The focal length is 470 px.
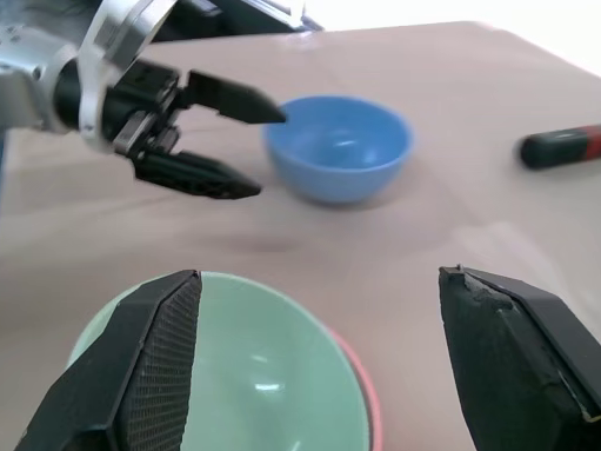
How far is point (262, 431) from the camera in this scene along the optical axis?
9.75 inches

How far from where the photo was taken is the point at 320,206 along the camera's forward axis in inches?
15.91

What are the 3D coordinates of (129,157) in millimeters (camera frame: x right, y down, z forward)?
(-100, -40, 268)

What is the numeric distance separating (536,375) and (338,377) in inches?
6.70

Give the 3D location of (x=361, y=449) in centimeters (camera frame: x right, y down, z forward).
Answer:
(2.5, 9.3, 19.1)

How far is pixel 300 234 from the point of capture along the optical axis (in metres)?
0.38

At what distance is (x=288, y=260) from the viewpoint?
353mm

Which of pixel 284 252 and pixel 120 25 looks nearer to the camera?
pixel 120 25

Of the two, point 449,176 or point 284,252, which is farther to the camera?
point 449,176

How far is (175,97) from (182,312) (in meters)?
0.25

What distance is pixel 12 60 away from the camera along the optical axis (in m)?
0.28

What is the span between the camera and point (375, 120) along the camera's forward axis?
439 mm

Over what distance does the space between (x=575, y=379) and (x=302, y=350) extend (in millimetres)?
189

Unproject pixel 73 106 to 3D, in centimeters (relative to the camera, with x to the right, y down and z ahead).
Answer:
(-14.4, -7.6, 28.7)

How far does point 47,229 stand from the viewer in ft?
1.17

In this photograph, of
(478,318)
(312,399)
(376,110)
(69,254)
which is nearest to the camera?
(478,318)

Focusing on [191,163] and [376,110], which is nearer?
[191,163]

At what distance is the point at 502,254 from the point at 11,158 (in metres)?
0.45

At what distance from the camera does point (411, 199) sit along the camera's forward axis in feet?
1.40

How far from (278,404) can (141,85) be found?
20.6 centimetres

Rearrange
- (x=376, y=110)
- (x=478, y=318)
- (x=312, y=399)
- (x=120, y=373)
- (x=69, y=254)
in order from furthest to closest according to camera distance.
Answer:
(x=376, y=110) > (x=69, y=254) > (x=312, y=399) > (x=478, y=318) > (x=120, y=373)

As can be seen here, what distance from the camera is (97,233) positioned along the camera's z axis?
0.36m

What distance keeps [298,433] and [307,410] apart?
13 millimetres
